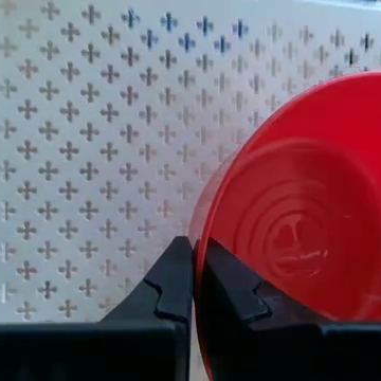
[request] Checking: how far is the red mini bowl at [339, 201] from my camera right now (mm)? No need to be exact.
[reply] 155 mm or so.
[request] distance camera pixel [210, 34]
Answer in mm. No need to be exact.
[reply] Somewhere near 143 mm.
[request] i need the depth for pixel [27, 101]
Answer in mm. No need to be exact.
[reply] 126 mm or so.
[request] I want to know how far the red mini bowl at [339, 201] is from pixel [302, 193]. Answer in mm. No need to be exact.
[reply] Close to 18 mm.
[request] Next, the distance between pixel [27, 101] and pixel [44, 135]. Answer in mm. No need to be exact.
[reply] I get 14 mm.
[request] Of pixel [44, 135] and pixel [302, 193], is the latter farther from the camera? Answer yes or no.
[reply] Yes.
